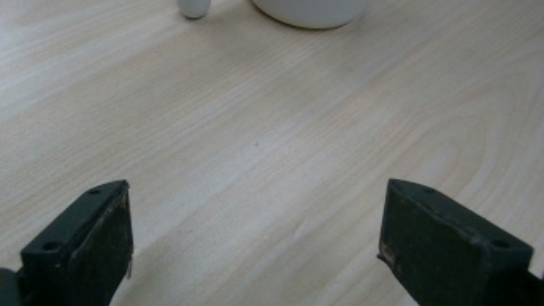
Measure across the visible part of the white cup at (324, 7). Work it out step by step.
Physical size ≈ 5.7 cm
Endpoints: (257, 7), (367, 7)
Apparent size = 367 − 257 = 110 px
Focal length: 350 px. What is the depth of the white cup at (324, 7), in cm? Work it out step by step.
Depth = focal length × physical size ÷ apparent size = 350 × 5.7 ÷ 110 = 18.1 cm
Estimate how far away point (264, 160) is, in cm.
13.8
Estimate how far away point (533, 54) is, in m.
0.185
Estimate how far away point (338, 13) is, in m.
0.173
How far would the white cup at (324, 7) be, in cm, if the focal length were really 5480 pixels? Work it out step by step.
Depth = focal length × physical size ÷ apparent size = 5480 × 5.7 ÷ 110 = 284.0 cm
